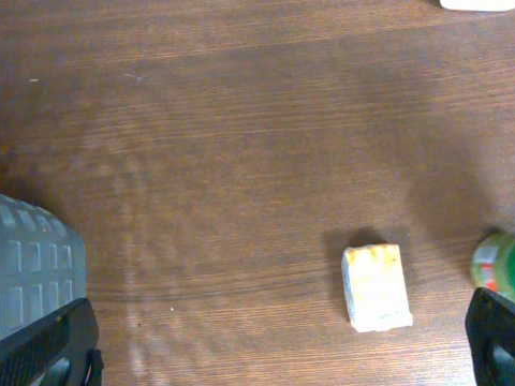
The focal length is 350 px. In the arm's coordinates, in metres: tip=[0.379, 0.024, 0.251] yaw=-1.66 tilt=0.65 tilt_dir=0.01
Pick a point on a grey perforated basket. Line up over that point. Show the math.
Grey perforated basket: pixel (6, 253)
Where the gripper would land: (291, 276)
Offset right in the image ~ -0.195 m
Offset up in the image ~ 0.019 m
Image right, in the arm's axes = (cos(yaw), sin(yaw)) = (cos(-1.66), sin(-1.66)) = (-0.089, -0.996)
Image up, in the arm's axes = (-sin(yaw), cos(yaw)) = (0.996, -0.089)
Move = offset right * image right + offset up * image up = -0.195 * (-0.089, -0.996) + 0.019 * (0.996, -0.089) = (0.036, 0.193) m
New position = tip + move = (0.379, 0.024) + (0.036, 0.193) = (0.415, 0.217) m
Distance to move = sqrt(0.036**2 + 0.193**2) = 0.196 m
Lined up already (within 0.02 m)? 0.196 >= 0.02, so no
